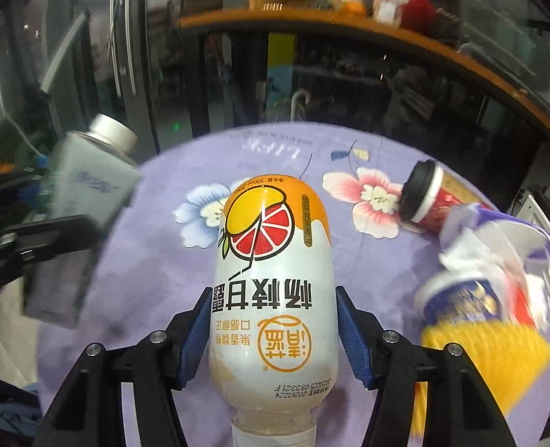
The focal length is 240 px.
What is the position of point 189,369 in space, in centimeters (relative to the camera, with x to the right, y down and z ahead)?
(-3.3, 5.7, 7.4)

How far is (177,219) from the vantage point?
27.4cm

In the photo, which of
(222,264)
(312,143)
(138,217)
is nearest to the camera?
(222,264)

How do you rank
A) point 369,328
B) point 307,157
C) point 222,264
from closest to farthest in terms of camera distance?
point 369,328 < point 222,264 < point 307,157

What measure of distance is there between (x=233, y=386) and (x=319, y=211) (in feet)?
0.319

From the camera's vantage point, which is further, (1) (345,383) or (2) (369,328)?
(1) (345,383)

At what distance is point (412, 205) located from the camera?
0.243m

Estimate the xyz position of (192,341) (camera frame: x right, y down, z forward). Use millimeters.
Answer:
(-33, 47, 82)

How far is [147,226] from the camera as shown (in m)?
0.263

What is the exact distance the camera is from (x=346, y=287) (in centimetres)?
21.6

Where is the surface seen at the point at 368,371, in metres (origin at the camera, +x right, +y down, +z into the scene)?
(0.031, 0.049, 0.062)

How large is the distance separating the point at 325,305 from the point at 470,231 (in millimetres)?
147

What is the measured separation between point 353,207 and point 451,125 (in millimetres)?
1422

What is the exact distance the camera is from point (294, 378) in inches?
3.05

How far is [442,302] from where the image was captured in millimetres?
129

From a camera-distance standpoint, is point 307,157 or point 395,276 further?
point 307,157

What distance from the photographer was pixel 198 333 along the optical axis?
8.8 centimetres

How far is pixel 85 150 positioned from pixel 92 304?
0.186m

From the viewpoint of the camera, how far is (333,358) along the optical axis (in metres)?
0.090

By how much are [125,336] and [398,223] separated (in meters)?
0.342

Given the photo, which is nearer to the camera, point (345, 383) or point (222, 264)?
point (222, 264)

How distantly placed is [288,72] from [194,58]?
2.598 ft

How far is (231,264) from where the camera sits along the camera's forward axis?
10.4 cm
